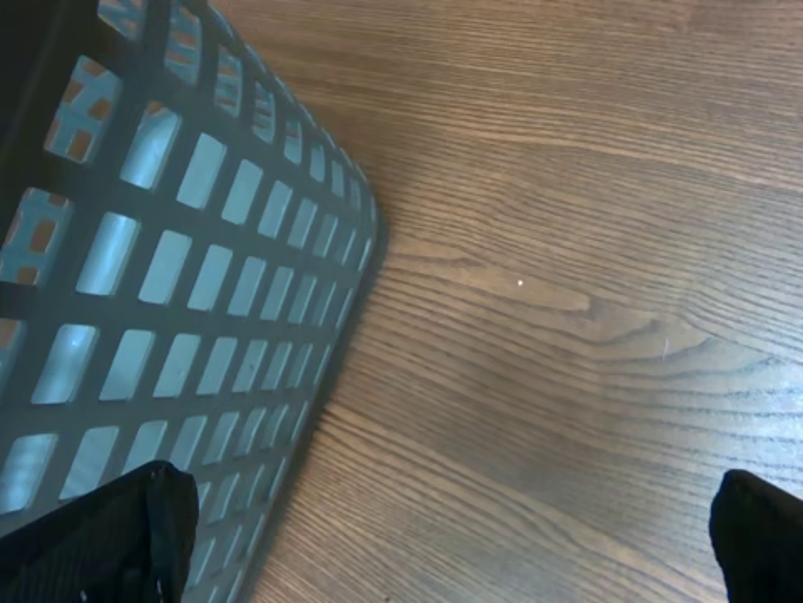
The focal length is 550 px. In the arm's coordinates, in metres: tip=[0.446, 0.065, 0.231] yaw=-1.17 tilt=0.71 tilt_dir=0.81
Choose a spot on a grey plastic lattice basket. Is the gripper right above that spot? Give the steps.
Grey plastic lattice basket: at (151, 233)
Where the gripper would land: (575, 431)
Offset right in the image ≈ -0.115 m
Offset up in the image ≈ 0.069 m
Image right, in the arm's axes = (cos(yaw), sin(yaw)) = (cos(-1.17), sin(-1.17)) = (0.390, -0.921)
Image up, in the arm's axes = (-sin(yaw), cos(yaw)) = (0.921, 0.390)
Move = offset right * image right + offset up * image up = -0.115 * (0.390, -0.921) + 0.069 * (0.921, 0.390) = (0.019, 0.133) m
Goal = tip + move = (0.446, 0.065) + (0.019, 0.133) = (0.465, 0.198) m
Length of the move = sqrt(0.019^2 + 0.133^2) = 0.134 m
Lined up (within 0.02 m)? 0.134 >= 0.02, so no
